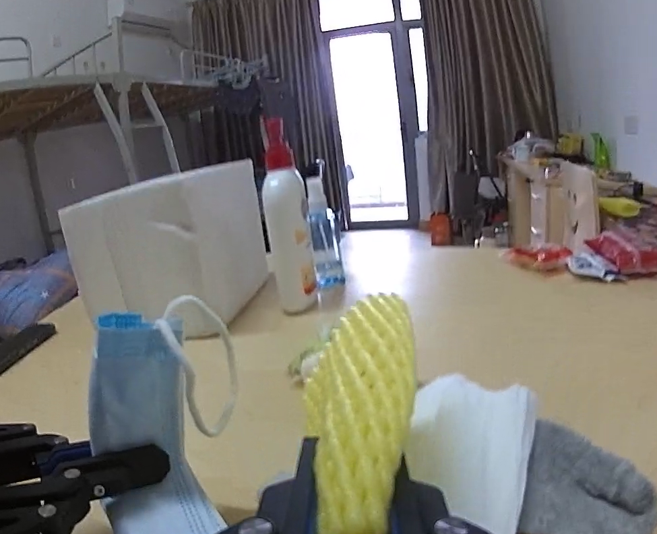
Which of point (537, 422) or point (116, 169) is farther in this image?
point (116, 169)

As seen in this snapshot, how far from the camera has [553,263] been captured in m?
0.448

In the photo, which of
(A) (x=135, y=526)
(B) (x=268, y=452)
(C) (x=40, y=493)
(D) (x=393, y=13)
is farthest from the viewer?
(D) (x=393, y=13)

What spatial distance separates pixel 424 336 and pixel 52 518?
306mm

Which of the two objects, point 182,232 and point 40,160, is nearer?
point 182,232

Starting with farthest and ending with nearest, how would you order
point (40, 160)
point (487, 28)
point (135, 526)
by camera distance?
point (487, 28) → point (40, 160) → point (135, 526)

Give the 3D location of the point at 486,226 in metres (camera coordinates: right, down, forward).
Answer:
(1.177, -0.332, 2.955)

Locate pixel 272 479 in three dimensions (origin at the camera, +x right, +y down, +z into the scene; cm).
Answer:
(-3.2, 11.4, 20.4)

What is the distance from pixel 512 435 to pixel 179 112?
12.939 feet

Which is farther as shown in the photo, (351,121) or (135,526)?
(351,121)

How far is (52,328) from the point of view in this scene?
1.586 ft

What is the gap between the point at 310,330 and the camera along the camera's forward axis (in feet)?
1.254

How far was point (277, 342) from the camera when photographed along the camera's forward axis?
0.369 metres

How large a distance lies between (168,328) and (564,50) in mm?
3394

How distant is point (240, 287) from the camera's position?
450mm

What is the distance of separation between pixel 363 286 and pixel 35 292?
4.498 feet

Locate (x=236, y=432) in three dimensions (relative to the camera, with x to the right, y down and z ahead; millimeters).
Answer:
(-61, 105, 249)

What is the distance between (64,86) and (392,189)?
2.980 meters

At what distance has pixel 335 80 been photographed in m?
3.678

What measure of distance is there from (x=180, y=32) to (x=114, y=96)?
2287 millimetres

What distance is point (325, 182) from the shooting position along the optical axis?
3856 mm

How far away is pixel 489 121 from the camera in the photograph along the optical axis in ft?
10.528

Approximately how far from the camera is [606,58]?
171.4 centimetres
